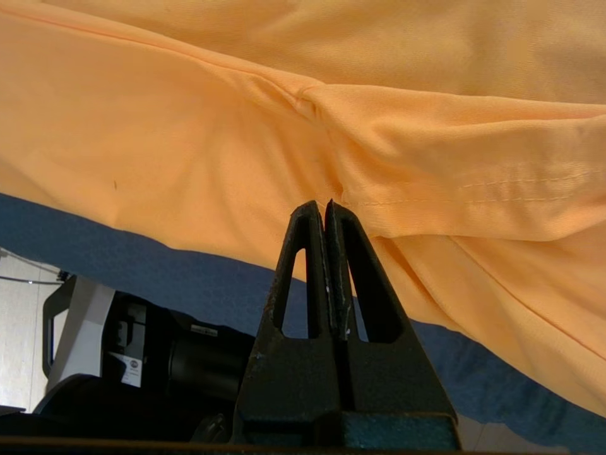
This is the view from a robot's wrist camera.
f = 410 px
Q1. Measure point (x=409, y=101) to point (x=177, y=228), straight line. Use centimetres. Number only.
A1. 11.1

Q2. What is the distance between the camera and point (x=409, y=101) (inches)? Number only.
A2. 5.5

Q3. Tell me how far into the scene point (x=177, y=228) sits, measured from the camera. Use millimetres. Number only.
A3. 182

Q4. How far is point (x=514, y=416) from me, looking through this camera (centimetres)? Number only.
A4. 20.3

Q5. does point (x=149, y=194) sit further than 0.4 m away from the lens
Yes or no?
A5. No

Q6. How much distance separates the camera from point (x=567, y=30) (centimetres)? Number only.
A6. 13.2

